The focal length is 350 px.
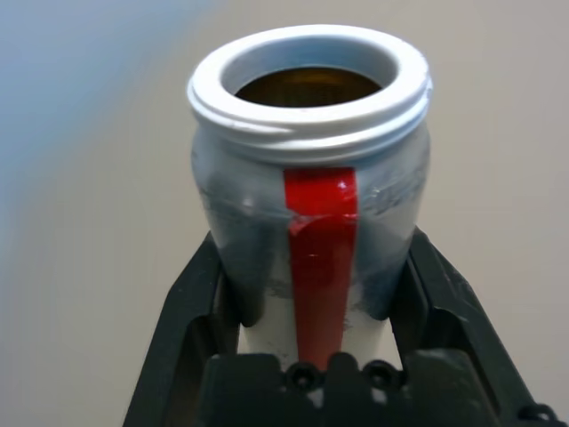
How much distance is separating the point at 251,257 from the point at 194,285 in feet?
0.06

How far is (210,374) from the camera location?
0.206 feet

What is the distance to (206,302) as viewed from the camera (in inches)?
3.18

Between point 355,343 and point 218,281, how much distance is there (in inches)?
1.63

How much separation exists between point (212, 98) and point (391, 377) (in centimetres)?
6.0

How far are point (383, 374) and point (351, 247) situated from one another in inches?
0.95

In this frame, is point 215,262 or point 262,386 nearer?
point 262,386

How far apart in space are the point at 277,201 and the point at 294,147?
0.01 metres

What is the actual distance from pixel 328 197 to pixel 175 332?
0.04 meters

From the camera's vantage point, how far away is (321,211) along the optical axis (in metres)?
0.06

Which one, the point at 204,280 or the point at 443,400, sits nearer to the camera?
the point at 443,400

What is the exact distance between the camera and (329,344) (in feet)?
0.30

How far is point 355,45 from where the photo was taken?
0.08 m

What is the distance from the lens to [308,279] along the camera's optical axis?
7.5 cm

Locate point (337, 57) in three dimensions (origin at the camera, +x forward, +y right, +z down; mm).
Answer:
(84, 12, -38)

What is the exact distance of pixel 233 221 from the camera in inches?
2.79

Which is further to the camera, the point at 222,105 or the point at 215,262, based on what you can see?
the point at 215,262

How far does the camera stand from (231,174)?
6.6 cm

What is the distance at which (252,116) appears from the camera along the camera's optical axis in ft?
0.20

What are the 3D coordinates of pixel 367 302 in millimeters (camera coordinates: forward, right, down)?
(87, 20, 22)

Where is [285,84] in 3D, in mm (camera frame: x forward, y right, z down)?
(90, 0, -34)
